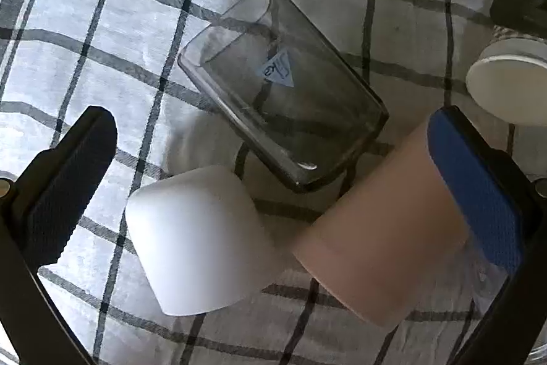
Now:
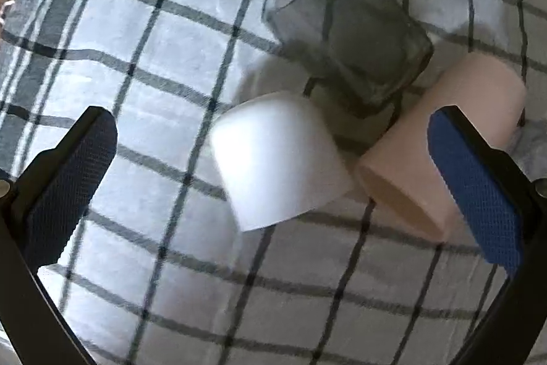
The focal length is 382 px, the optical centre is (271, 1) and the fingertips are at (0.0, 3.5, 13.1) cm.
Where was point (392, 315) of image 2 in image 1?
out of view
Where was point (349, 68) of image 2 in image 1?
[285, 137]
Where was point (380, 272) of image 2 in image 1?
[331, 338]
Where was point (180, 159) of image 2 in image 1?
[112, 220]
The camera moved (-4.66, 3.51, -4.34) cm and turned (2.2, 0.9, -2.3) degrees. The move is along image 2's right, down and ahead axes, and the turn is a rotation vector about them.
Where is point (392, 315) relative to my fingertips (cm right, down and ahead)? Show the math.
Same point in image 1: out of view, so can't triangulate
Estimated depth ≈ 18.4 cm
Right of the camera ≈ 8.3 cm
Down from the camera ≈ 21.4 cm
From the fingertips = (right, down, depth) - fingertips = (8.3, 21.4, 18.4) - (0.0, 3.5, 13.1) = (8.3, 17.9, 5.3) cm
Between the fingers? no
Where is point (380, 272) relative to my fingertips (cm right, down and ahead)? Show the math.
Same point in image 1: (331, 338)
Lens distortion: too large to triangulate
Estimated depth ≈ 19.8 cm
Right of the camera ≈ 7.2 cm
Down from the camera ≈ 18.0 cm
From the fingertips = (right, down, depth) - fingertips = (7.2, 18.0, 19.8) - (0.0, 3.5, 13.1) = (7.2, 14.5, 6.7) cm
Between the fingers? no
